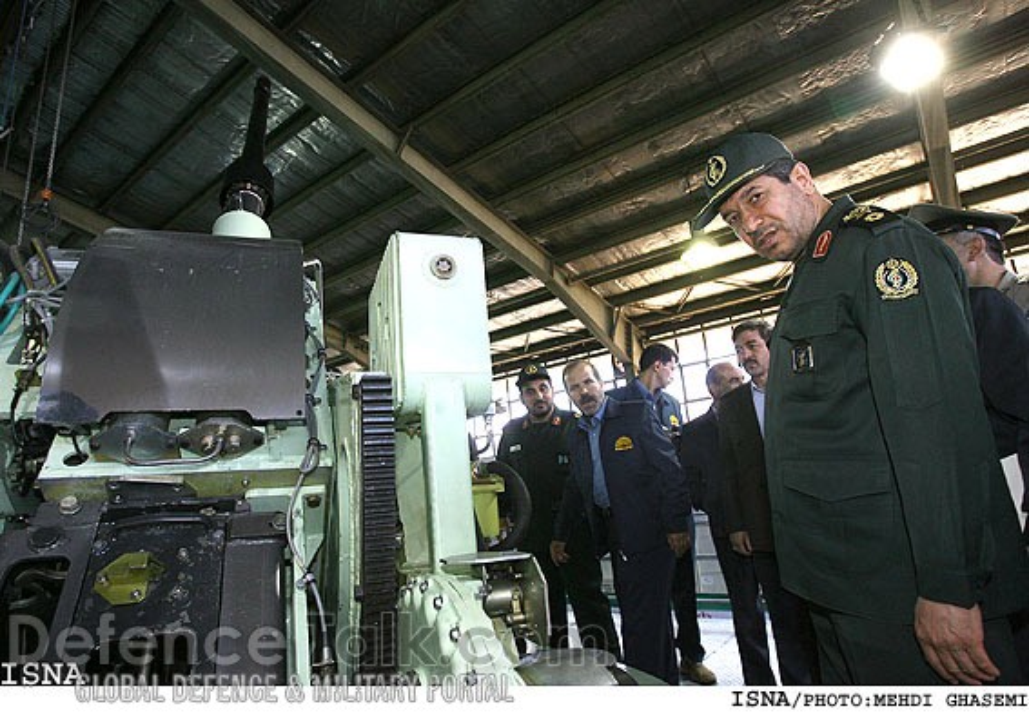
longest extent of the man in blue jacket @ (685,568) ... 1.84 m
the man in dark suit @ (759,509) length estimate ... 1.44 m
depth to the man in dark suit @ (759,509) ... 2.57 m
